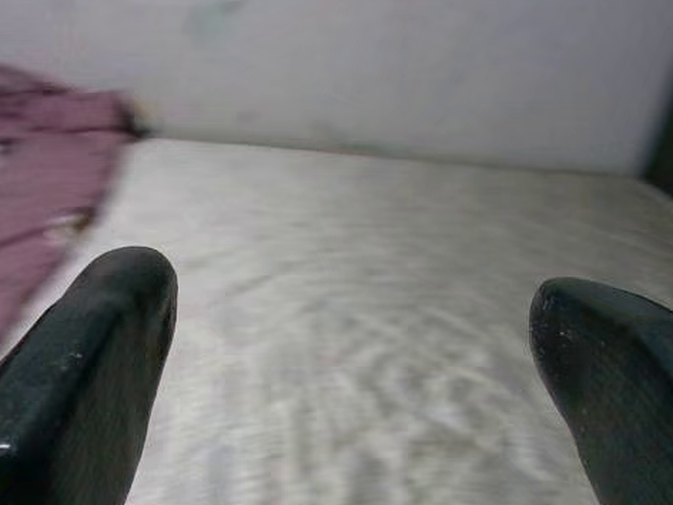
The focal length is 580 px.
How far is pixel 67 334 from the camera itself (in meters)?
0.069

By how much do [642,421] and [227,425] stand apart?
1.848 ft

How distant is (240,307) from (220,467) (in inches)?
10.41

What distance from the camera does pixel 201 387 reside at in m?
0.633

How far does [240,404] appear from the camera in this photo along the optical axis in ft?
2.034

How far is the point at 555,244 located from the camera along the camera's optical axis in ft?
3.548

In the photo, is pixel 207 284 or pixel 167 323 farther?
pixel 207 284

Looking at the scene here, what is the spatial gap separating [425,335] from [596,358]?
0.703m

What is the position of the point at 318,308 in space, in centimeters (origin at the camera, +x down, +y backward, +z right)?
(7.8, -79.6, -2.5)

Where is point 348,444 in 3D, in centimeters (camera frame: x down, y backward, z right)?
(19.7, -59.1, 1.2)

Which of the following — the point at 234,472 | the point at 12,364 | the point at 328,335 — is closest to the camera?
the point at 12,364

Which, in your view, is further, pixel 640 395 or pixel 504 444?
pixel 504 444

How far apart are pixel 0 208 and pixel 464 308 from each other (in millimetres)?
714

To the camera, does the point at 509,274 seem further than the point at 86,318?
Yes

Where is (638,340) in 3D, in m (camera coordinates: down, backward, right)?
(0.011, -0.074, 0.038)

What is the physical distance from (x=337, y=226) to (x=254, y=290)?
0.259 metres

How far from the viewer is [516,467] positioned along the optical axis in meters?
0.597

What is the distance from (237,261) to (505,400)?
16.88 inches

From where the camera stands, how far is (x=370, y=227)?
1034 mm

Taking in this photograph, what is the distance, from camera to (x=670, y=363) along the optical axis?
6.9 centimetres

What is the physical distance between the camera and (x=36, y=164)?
3.259ft

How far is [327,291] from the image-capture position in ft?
2.739

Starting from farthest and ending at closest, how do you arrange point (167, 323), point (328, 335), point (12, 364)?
point (328, 335), point (167, 323), point (12, 364)
